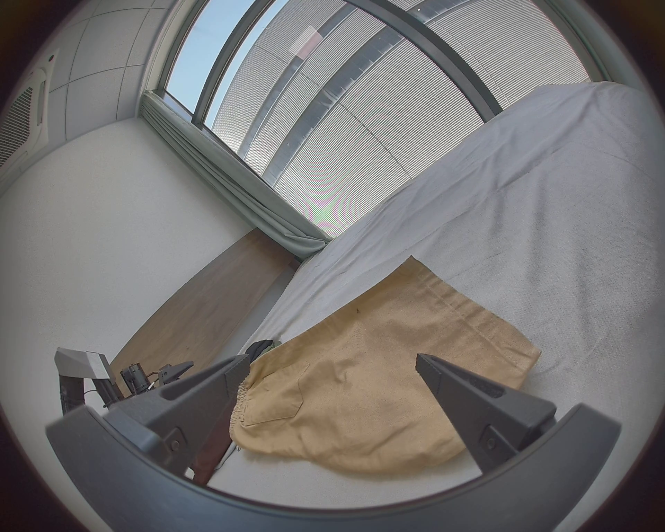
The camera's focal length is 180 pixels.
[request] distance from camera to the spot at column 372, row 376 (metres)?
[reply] 0.194 m or so.
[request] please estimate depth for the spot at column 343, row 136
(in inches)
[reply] I'd estimate 36.6 in.
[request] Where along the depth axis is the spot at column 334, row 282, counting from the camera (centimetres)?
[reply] It's roughly 56.7 cm from the lens.
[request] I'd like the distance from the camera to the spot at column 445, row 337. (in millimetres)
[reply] I'd estimate 160 mm.
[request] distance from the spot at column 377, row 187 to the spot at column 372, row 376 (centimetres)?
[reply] Roughly 108.5 cm.
